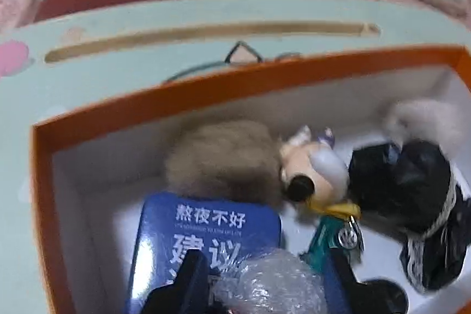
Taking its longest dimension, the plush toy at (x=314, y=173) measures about 0.042 m.
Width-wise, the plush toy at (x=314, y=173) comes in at 0.030 m.
